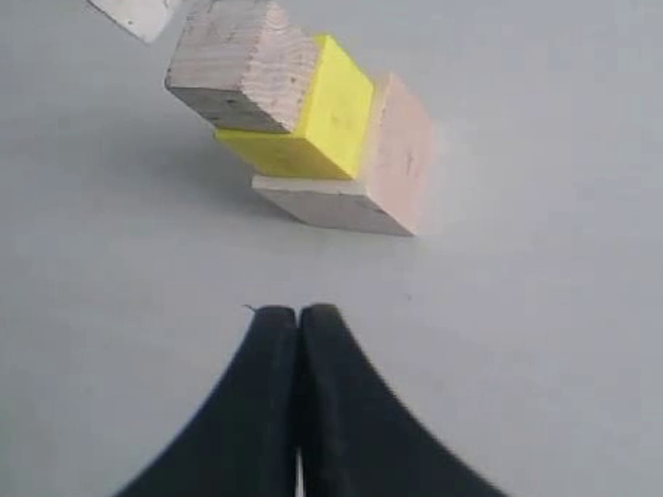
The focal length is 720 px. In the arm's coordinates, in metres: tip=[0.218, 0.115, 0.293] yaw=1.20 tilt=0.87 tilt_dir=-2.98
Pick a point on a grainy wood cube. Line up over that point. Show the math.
Grainy wood cube: at (241, 70)
Where the gripper would land: (589, 414)
Gap right in the picture ≈ -0.103 m
Gap up in the picture ≈ 0.141 m
Picture right, in the arm's axes = (cos(yaw), sin(yaw)) = (cos(1.20), sin(1.20)) = (0.362, 0.932)
Picture up, in the arm's axes = (-sin(yaw), cos(yaw)) = (-0.932, 0.362)
Move = gap right × picture right + gap up × picture up = -0.103 × (0.362, 0.932) + 0.141 × (-0.932, 0.362) = (-0.169, -0.045) m
Target = tip + move = (0.218, 0.115) + (-0.169, -0.045) = (0.049, 0.070) m
Distance to move = √((-0.169)² + (-0.045)²) = 0.175 m
Lined up before moving (within 0.02 m)? 0.175 ≥ 0.02, so no
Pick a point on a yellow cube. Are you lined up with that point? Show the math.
Yellow cube: at (322, 147)
Where the gripper would land: (589, 414)
Gap right in the picture ≈ -0.095 m
Gap up in the picture ≈ 0.126 m
Picture right, in the arm's axes = (cos(yaw), sin(yaw)) = (cos(1.20), sin(1.20)) = (0.362, 0.932)
Picture up, in the arm's axes = (-sin(yaw), cos(yaw)) = (-0.932, 0.362)
Move = gap right × picture right + gap up × picture up = -0.095 × (0.362, 0.932) + 0.126 × (-0.932, 0.362) = (-0.152, -0.043) m
Target = tip + move = (0.218, 0.115) + (-0.152, -0.043) = (0.066, 0.072) m
Distance to move = √((-0.152)² + (-0.043)²) = 0.158 m
Lined up (within 0.02 m)? 0.158 ≥ 0.02, so no
